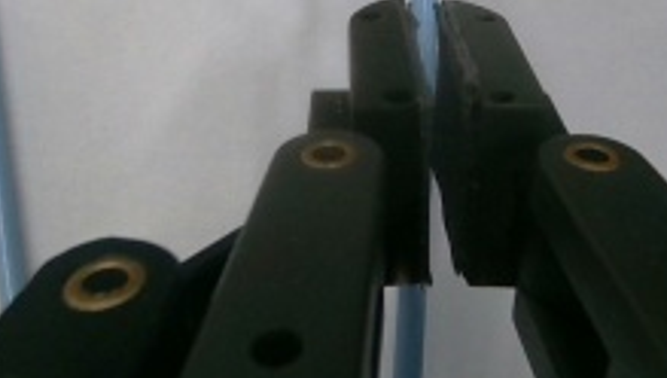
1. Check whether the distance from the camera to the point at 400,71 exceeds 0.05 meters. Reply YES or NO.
YES.
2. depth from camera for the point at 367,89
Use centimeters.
8.5 centimeters.
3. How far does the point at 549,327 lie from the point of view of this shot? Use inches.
3.0 inches.
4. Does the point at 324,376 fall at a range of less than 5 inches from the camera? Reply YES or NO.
YES.
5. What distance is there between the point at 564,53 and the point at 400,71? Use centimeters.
8.1 centimeters.
